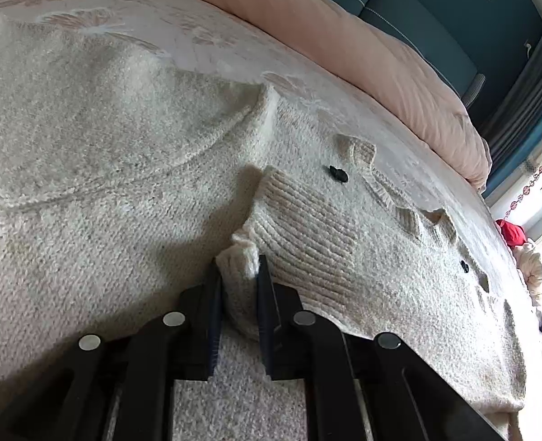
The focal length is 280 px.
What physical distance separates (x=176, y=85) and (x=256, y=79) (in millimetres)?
128

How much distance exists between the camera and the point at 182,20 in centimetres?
28.9

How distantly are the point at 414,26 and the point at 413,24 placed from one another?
0.014 meters

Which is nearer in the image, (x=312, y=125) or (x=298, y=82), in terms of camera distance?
(x=312, y=125)

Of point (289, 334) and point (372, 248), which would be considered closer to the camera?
point (289, 334)

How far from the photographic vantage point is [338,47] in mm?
584

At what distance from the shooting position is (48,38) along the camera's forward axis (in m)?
0.121

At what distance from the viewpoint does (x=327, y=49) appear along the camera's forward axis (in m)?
0.582

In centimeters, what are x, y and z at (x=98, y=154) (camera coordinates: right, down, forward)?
(-7.4, -2.8, 10.0)

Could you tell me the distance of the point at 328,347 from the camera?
0.067 meters

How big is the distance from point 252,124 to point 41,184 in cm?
13.2

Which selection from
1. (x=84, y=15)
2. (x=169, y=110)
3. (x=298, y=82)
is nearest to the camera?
(x=169, y=110)

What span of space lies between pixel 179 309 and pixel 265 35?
1.958 ft

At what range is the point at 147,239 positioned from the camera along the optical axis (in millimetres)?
96

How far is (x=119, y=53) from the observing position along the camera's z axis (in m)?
0.152

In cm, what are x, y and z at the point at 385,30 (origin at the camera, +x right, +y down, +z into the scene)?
(69.2, -104.3, 120.9)

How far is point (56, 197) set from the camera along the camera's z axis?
7.9cm
